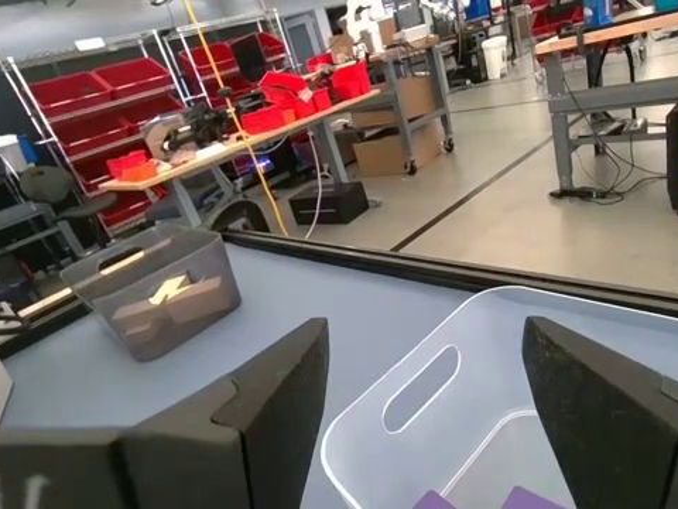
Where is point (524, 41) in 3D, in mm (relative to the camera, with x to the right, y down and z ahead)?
(2369, -2711, 5634)

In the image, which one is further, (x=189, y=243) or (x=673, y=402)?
(x=189, y=243)

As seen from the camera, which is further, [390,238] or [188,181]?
[188,181]

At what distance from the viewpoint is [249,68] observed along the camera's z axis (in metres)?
4.338

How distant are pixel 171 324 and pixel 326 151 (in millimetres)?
3018

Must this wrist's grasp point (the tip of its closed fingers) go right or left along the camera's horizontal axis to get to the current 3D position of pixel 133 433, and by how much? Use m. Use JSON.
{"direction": "left", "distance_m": 0.037}

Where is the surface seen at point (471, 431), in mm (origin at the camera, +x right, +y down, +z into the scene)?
(75, 100, 251)

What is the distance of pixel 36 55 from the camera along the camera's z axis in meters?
3.693

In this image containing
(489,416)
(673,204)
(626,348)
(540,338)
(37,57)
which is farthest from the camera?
(37,57)

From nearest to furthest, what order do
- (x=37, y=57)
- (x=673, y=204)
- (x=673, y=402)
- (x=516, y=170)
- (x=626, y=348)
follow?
1. (x=673, y=402)
2. (x=626, y=348)
3. (x=673, y=204)
4. (x=516, y=170)
5. (x=37, y=57)

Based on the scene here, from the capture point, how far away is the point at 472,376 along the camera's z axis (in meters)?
0.248

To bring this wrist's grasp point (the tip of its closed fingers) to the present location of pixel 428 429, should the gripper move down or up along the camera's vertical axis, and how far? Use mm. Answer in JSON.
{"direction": "down", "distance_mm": 69}

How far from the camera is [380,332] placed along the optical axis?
1.291ft

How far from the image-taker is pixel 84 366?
505mm

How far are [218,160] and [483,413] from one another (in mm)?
2408

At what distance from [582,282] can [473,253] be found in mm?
1990

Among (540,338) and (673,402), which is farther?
(540,338)

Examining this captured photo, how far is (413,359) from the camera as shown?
0.220 m

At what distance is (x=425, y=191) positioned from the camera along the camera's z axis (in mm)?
3306

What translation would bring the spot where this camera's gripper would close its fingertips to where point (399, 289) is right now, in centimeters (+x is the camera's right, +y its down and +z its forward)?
(4.0, 1.5, 34.4)

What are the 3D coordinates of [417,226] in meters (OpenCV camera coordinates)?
(0.486, -0.169, 2.785)

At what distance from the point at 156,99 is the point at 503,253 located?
3.423 metres

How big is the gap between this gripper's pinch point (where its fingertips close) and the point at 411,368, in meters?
0.117

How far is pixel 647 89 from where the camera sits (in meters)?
2.076

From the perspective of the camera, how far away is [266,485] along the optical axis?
6.7 centimetres

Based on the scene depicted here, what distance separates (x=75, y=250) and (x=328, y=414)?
12.766ft

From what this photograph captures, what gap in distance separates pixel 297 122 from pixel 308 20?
2.619 metres
